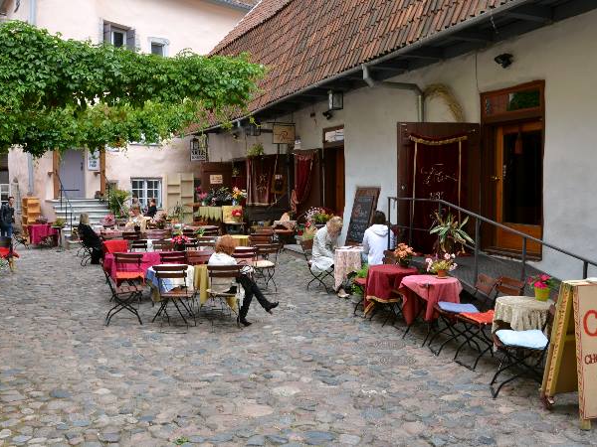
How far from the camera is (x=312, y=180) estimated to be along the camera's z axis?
15.3 metres

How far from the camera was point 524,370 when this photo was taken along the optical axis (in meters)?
6.35

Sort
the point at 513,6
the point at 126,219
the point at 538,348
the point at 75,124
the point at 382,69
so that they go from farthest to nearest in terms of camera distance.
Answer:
the point at 126,219
the point at 75,124
the point at 382,69
the point at 513,6
the point at 538,348

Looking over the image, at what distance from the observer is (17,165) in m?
24.7

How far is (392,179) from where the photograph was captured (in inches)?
467

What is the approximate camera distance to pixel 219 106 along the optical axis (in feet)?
34.4

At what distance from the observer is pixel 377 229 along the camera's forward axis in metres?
9.45

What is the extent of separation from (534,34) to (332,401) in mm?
5675

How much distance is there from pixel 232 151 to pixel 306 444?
56.1ft

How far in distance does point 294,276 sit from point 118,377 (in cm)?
635

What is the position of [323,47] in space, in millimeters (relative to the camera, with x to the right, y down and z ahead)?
(527, -3694, 13100)

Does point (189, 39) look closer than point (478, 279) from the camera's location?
No

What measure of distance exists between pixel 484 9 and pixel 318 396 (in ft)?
17.4

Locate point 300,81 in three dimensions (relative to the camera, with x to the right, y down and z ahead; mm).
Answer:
(50, -3052, 13469)

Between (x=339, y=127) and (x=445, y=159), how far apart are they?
464cm

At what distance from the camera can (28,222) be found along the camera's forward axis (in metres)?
21.8

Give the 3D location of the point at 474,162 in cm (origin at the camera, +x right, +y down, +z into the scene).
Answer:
(268, -94, 965)

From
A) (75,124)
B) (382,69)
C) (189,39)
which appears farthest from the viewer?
(189,39)

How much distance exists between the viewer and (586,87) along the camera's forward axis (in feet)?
25.0

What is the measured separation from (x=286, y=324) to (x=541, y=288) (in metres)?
3.48

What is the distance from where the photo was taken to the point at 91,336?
781 centimetres

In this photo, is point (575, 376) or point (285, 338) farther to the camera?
point (285, 338)

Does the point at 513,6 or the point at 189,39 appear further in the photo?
the point at 189,39
